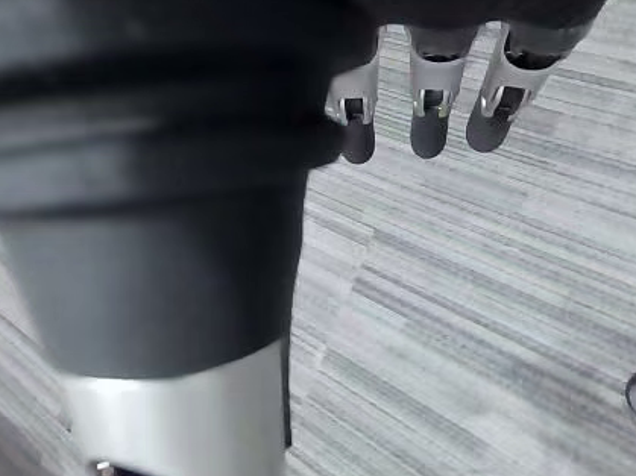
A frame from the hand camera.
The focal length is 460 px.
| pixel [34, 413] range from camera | 102 centimetres |
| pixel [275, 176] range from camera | 6 centimetres |
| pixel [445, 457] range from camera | 59 centimetres |
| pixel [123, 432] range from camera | 6 centimetres |
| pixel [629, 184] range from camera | 54 centimetres |
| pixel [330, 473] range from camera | 67 centimetres |
